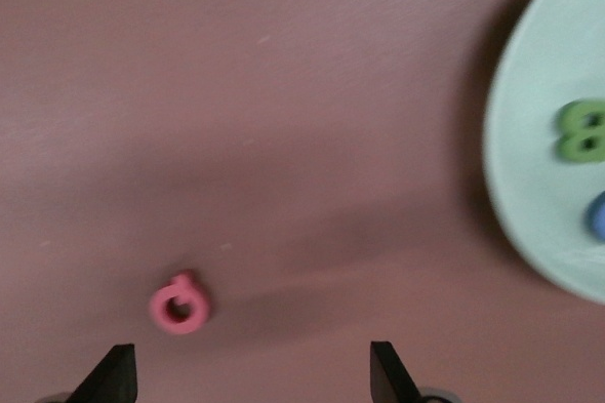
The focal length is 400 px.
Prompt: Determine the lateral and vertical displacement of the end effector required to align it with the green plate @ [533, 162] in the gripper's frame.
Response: right by 14.5 cm; up by 7.6 cm

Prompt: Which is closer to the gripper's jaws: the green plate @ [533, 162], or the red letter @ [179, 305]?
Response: the red letter

